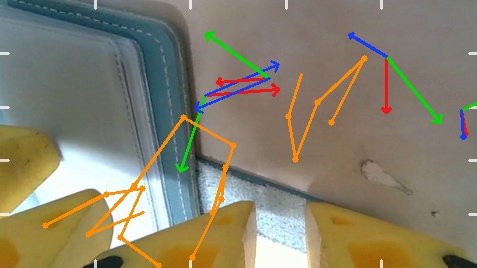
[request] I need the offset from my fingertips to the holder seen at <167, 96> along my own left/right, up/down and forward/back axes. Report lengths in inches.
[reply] Left: 1.1 inches, up: 1.2 inches, forward: 0.3 inches
